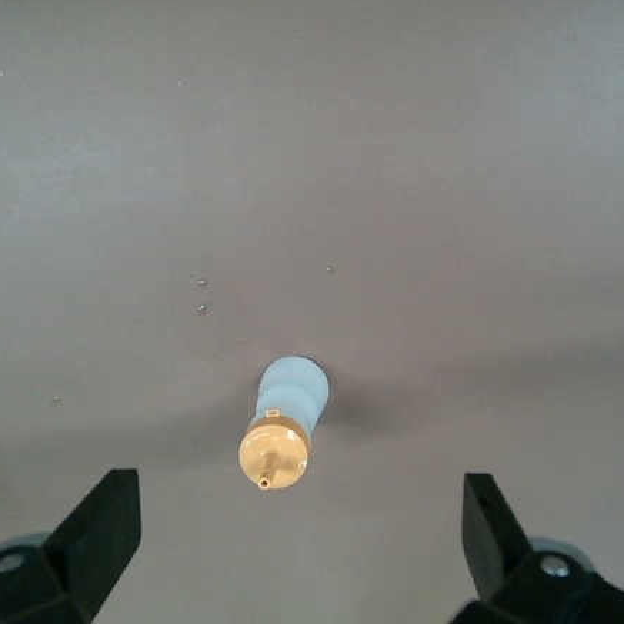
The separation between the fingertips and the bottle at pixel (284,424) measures 26.6 cm.
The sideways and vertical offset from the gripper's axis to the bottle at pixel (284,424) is 3.0 cm left and 7.8 cm down.
